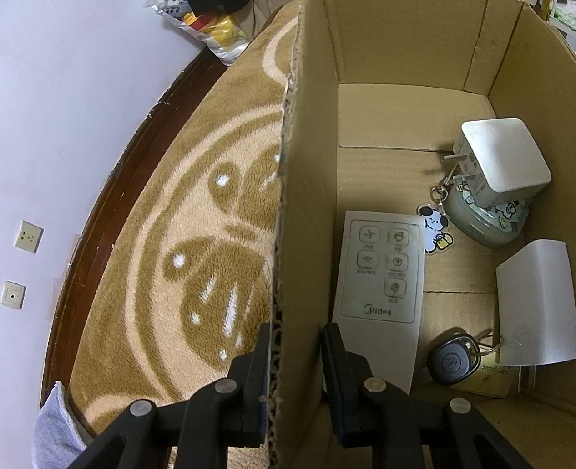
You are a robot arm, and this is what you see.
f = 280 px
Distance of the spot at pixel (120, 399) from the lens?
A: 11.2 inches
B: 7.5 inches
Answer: B: 7.5 inches
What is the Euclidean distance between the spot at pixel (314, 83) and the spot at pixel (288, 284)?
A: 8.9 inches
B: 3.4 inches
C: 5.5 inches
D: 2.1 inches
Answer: B: 3.4 inches
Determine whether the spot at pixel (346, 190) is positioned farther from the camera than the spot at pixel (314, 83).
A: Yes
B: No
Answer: A: Yes
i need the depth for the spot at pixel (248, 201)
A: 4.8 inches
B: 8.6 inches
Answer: B: 8.6 inches
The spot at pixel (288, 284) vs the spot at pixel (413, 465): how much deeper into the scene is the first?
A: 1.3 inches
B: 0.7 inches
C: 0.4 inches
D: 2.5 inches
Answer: A: 1.3 inches
